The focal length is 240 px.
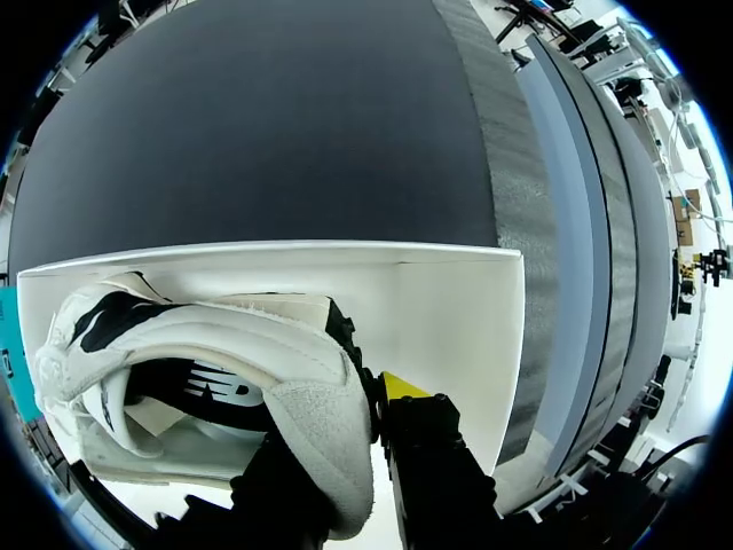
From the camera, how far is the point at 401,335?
8.28 inches

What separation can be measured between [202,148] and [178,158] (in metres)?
0.032

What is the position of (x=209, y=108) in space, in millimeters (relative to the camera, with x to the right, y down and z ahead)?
(-174, -194, 176)

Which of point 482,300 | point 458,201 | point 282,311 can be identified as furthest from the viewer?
point 458,201

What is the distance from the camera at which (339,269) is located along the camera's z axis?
20.3cm

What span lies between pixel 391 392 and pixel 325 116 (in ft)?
0.792

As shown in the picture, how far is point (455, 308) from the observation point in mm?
120

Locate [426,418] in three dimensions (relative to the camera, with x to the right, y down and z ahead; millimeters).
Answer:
(23, 50, 75)

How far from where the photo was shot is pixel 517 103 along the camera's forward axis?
0.242 meters

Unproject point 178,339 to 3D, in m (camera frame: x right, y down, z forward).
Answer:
(-0.069, 0.022, 0.068)

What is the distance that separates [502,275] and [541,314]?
247 mm

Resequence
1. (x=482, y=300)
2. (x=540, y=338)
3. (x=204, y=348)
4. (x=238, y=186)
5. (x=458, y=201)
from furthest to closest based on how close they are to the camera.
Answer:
(x=540, y=338) > (x=458, y=201) > (x=238, y=186) > (x=482, y=300) > (x=204, y=348)

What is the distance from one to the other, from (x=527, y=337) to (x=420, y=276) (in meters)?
0.194

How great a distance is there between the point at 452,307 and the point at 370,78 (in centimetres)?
26.2

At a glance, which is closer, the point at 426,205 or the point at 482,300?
the point at 482,300

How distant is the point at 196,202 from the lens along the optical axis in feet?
0.597

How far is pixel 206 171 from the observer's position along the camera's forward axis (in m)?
0.182

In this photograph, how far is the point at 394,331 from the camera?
0.696 feet

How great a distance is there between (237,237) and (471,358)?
19.9cm

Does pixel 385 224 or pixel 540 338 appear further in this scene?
pixel 540 338

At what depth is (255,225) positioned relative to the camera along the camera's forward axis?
0.194 metres

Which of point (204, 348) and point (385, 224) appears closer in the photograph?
point (204, 348)

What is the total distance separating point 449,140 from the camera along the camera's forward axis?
220mm
